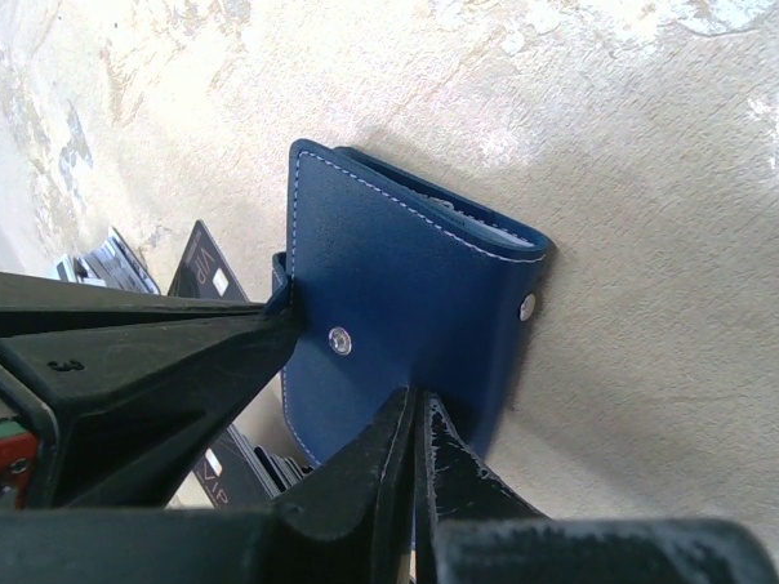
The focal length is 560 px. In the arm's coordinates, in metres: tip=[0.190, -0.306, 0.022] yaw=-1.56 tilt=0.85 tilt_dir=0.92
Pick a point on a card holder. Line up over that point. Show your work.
Card holder: at (405, 267)
Spot straight below the gripper: (453, 385)
Gap right in the picture ≈ -0.003 m
Gap up in the picture ≈ 0.037 m
Picture right, in the arm's axes = (cos(yaw), sin(yaw)) = (cos(-1.56), sin(-1.56)) = (0.011, -1.000)
Picture up, in the arm's axes = (-sin(yaw), cos(yaw)) = (1.000, 0.011)
Move = gap right * picture right + gap up * picture up = -0.003 * (0.011, -1.000) + 0.037 * (1.000, 0.011) = (0.037, 0.003) m
Target = tip + move = (0.190, -0.306) + (0.037, 0.003) = (0.227, -0.303) m
Distance to move = sqrt(0.037^2 + 0.003^2) = 0.037 m
Lined up already (within 0.02 m)? 0.037 >= 0.02, so no
